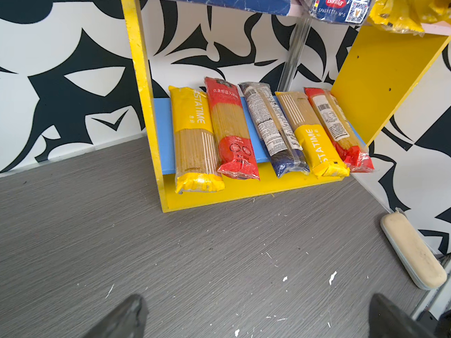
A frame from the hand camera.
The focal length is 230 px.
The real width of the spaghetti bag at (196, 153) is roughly 8 centimeters.
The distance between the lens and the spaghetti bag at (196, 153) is 42 centimeters.
